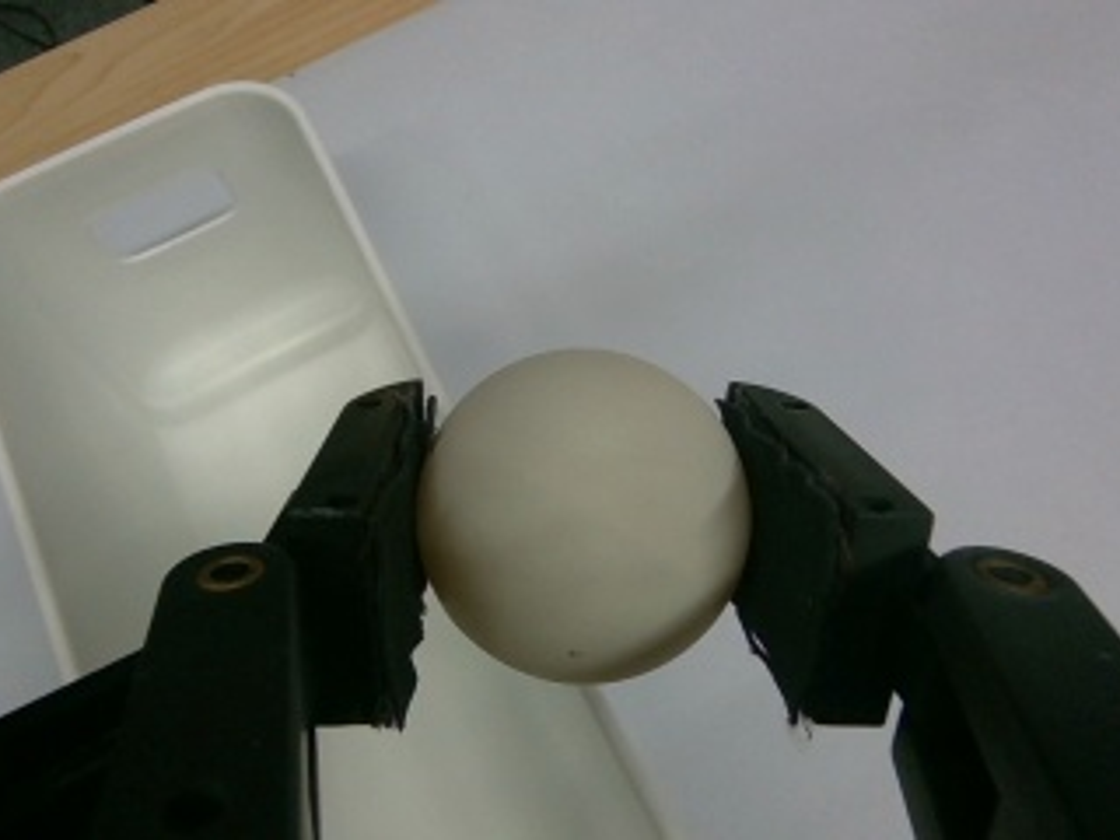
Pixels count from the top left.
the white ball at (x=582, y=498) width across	1.5 inches
